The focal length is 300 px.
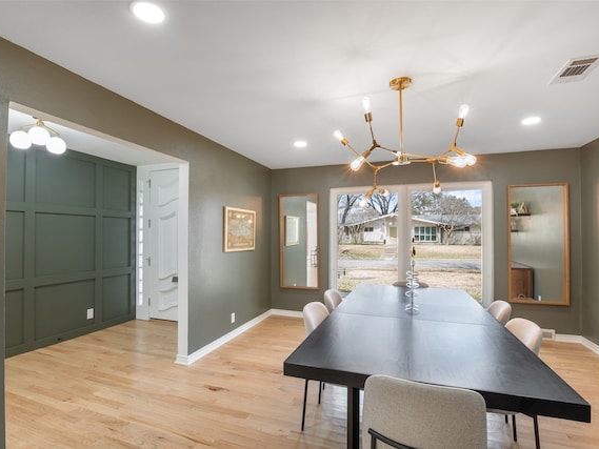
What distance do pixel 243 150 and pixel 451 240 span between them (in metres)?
3.24

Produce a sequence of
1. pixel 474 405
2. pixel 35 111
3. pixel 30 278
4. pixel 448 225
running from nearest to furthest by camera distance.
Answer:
pixel 474 405 < pixel 35 111 < pixel 30 278 < pixel 448 225

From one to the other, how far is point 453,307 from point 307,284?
8.81 feet

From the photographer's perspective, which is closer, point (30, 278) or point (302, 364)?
point (302, 364)

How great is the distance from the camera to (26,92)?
1745 millimetres

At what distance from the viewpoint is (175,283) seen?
15.4 feet

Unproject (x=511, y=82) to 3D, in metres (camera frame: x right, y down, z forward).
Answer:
(1.50, -1.01, 2.21)

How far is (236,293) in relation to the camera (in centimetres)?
410

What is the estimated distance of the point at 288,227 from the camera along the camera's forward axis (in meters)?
5.16

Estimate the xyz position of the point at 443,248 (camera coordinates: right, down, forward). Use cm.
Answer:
(211, 36, 453)

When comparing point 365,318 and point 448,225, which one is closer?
point 365,318

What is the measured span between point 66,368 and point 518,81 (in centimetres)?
470

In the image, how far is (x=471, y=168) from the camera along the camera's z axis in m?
4.32

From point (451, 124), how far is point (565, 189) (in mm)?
2200

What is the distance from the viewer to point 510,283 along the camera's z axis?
4162mm

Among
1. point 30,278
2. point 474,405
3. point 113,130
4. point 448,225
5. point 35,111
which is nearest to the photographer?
point 474,405

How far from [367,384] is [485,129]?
311 cm

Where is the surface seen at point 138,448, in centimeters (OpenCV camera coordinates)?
(-104, 145, 191)

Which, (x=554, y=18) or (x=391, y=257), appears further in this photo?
(x=391, y=257)

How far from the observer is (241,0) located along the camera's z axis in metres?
1.39

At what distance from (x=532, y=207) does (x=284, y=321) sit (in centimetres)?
384

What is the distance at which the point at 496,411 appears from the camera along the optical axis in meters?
1.62

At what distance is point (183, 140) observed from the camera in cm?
311
